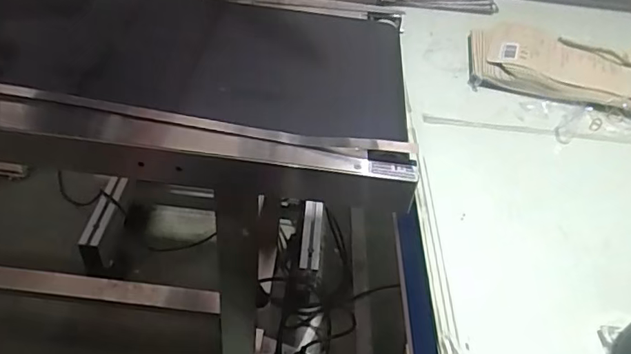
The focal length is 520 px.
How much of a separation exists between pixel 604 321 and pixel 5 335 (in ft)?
3.49

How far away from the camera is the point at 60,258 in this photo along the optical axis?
3.852 ft

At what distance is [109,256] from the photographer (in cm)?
114.2

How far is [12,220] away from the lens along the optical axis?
1226mm

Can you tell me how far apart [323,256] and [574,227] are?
29.19 inches

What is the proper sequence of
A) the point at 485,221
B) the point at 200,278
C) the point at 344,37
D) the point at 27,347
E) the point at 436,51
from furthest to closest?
the point at 200,278
the point at 27,347
the point at 436,51
the point at 344,37
the point at 485,221

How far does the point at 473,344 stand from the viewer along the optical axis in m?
0.50

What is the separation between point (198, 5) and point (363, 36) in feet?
0.81

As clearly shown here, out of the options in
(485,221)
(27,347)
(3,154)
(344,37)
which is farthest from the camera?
(27,347)

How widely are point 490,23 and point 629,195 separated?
432mm

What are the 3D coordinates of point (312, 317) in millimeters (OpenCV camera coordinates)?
(-6, 312, 1147)

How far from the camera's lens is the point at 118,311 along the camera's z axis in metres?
1.08

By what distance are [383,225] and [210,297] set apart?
0.41 m

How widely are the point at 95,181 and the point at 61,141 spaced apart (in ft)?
2.52

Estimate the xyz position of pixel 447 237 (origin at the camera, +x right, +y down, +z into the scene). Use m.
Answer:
(0.152, 0.071, 0.600)

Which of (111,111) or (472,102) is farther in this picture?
(472,102)

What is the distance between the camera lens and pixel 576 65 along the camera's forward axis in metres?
0.84

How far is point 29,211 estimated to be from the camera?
49.09 inches

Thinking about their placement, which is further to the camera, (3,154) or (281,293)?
(281,293)

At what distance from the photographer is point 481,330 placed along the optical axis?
514mm

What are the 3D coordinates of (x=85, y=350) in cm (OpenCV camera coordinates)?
(-46.3, 34.9, 104.1)

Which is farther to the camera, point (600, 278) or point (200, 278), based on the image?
point (200, 278)

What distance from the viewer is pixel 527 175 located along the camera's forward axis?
2.235 ft
